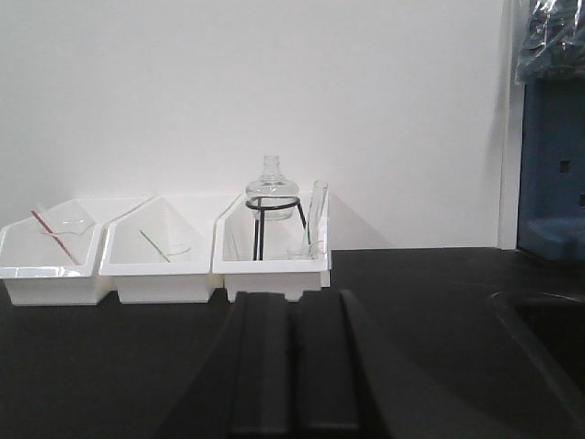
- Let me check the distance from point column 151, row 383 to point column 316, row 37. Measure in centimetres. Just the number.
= 56.8
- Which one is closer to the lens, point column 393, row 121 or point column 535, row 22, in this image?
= point column 535, row 22
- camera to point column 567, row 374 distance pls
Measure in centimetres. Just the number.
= 43.7
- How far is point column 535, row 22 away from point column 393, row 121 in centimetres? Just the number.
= 24.1
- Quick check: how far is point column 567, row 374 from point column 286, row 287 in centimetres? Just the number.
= 32.8
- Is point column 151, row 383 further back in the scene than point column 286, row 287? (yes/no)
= No
